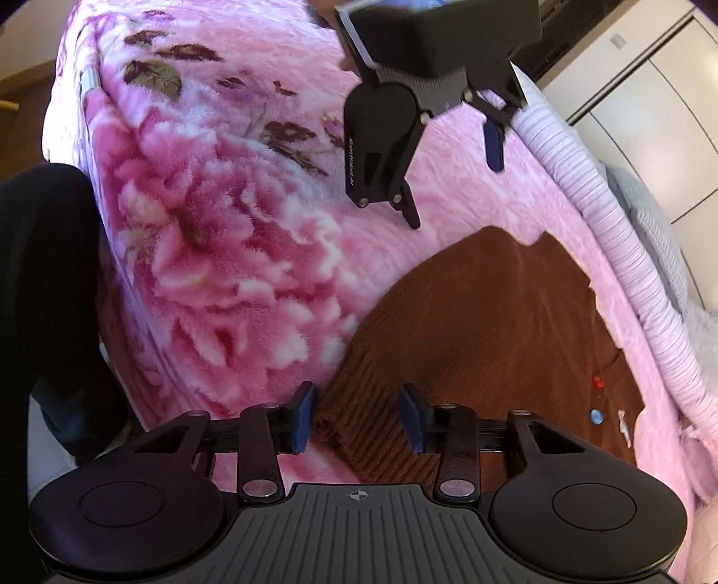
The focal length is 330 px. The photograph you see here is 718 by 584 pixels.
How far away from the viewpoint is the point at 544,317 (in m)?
0.299

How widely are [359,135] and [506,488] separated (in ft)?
0.632

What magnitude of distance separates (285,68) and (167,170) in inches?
9.79

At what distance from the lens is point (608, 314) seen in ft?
1.679

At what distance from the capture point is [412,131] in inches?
7.39

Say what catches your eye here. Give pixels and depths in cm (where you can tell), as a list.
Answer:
- pink bed (215, 252)
- brown vest (484, 342): 23.0 cm

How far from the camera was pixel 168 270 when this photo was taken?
0.137 meters

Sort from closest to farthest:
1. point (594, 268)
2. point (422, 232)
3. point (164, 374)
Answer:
point (164, 374)
point (422, 232)
point (594, 268)

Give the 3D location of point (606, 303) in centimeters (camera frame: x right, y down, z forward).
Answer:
(48.2, -1.5, 52.5)

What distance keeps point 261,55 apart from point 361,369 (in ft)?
1.185

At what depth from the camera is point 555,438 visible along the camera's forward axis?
72mm

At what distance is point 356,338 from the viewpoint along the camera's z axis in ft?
0.610

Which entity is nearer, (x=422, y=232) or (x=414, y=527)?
(x=414, y=527)

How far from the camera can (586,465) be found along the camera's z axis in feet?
0.181

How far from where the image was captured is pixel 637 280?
60.3 cm

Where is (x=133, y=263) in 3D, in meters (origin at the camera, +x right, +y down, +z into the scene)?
(-0.106, -0.022, 0.132)

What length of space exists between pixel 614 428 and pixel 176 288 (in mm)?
446
